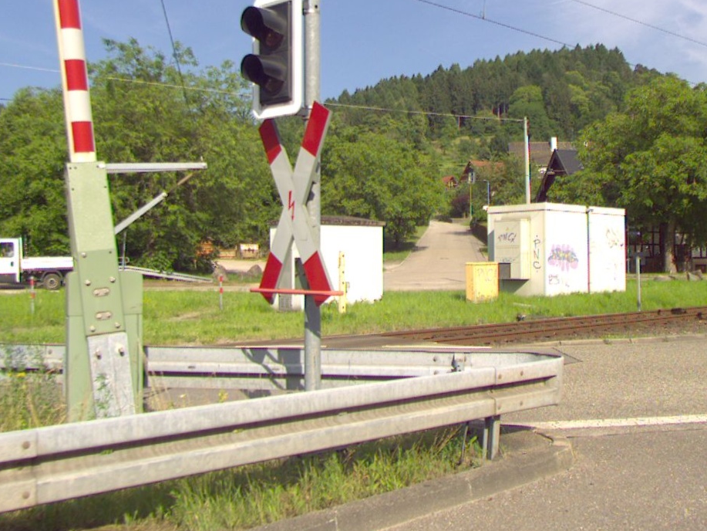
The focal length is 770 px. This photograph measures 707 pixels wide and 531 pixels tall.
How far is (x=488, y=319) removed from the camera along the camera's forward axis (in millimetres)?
18509

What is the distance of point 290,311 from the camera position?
720 inches

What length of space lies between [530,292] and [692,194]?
29.8m

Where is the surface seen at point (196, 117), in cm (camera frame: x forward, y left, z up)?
(3776, 772, 705)

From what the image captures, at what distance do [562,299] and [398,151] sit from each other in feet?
168

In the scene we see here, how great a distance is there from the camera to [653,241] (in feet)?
180

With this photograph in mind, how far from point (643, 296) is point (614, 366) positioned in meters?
17.1

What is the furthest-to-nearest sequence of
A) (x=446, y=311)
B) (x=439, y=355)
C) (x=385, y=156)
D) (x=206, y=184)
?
(x=385, y=156)
(x=206, y=184)
(x=446, y=311)
(x=439, y=355)

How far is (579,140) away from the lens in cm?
4907

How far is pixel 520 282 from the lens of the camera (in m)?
25.6

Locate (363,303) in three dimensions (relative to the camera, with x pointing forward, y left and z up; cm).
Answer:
(2016, -28, -96)

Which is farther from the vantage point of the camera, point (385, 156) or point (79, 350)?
point (385, 156)

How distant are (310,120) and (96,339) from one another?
9022 millimetres

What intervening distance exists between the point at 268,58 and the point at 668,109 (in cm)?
4280

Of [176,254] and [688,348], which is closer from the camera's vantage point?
[688,348]

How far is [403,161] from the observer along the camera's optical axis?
71100mm

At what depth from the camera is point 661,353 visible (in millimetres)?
10777

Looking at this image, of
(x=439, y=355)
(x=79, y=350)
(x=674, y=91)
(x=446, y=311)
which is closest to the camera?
(x=439, y=355)

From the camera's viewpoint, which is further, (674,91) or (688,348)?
(674,91)

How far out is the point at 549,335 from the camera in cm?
1429

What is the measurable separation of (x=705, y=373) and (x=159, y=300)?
1579 cm

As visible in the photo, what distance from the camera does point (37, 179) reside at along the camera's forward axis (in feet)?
145

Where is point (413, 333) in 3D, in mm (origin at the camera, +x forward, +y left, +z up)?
(14398, -1135, -1230)
